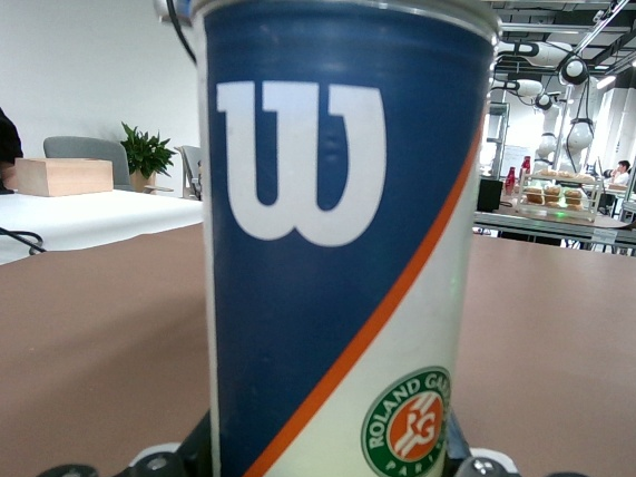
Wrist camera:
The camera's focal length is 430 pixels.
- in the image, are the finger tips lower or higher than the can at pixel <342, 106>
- Lower.
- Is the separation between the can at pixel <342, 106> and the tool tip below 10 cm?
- No.
